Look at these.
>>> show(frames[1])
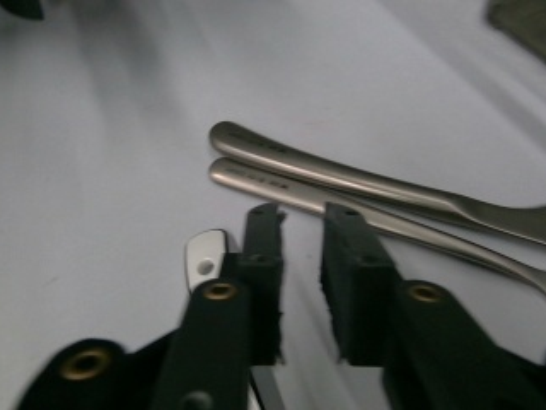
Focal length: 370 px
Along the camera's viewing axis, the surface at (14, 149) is 0.197 metres out.
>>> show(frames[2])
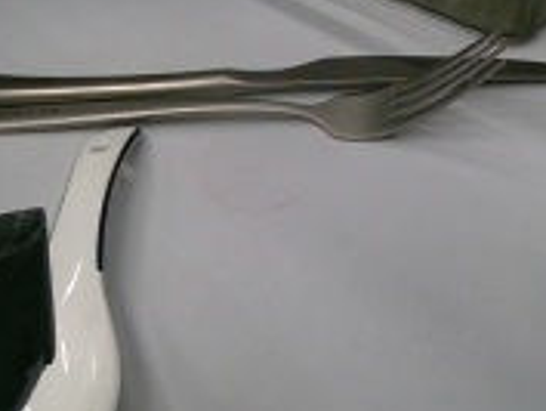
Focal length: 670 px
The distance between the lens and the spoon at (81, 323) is 0.172 metres.
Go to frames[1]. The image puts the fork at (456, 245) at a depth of 0.129 metres.
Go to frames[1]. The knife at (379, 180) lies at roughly 0.143 metres from the camera.
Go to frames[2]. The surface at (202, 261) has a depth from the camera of 0.191 metres.
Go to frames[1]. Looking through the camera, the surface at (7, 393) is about 0.133 metres away.
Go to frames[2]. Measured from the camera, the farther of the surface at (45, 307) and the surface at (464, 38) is the surface at (464, 38).
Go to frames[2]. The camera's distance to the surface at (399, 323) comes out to 0.166 metres.
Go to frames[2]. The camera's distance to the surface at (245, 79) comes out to 0.235 metres.
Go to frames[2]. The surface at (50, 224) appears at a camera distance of 0.212 metres.
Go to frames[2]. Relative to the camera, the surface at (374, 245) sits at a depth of 0.183 metres.
